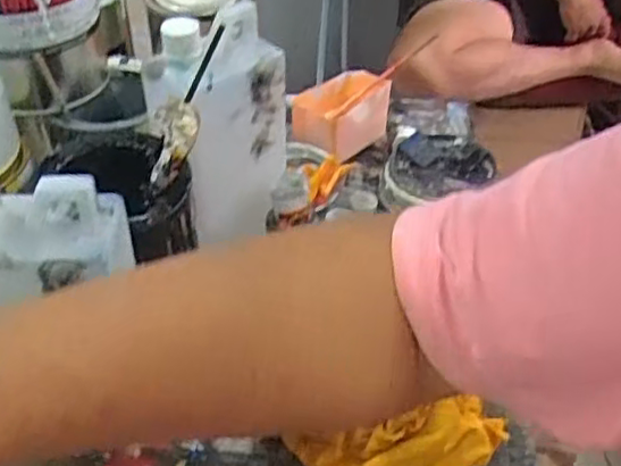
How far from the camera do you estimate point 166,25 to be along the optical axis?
0.503 metres

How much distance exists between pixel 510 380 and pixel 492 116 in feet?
4.866

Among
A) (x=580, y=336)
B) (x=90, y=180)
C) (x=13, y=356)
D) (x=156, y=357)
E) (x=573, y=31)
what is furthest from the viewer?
(x=573, y=31)

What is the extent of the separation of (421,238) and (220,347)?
0.104 meters

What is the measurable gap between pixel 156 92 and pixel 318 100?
0.327 meters

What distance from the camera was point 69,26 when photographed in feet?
1.763

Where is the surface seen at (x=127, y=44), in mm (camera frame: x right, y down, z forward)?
(-191, -196, 763)

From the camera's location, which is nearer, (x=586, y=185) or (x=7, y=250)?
(x=586, y=185)

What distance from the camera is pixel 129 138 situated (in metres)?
0.551

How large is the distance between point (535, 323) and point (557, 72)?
5.033ft

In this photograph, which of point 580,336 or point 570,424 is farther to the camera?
point 570,424

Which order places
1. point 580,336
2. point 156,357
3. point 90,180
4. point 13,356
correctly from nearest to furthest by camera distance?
point 13,356, point 156,357, point 580,336, point 90,180

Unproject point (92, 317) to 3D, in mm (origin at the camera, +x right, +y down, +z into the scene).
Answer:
(-72, 28, 242)

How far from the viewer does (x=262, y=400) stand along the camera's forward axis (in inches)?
11.14

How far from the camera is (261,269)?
288mm

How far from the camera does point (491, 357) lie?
11.99 inches

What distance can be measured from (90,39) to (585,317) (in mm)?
459

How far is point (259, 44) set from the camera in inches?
21.18

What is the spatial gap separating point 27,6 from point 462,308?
38.0 centimetres

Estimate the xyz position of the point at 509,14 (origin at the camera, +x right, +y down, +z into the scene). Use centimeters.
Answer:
(42.6, -47.0, 158.8)

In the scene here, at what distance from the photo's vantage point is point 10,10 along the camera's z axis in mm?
503

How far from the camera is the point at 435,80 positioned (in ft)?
5.198

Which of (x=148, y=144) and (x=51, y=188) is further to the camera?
(x=148, y=144)
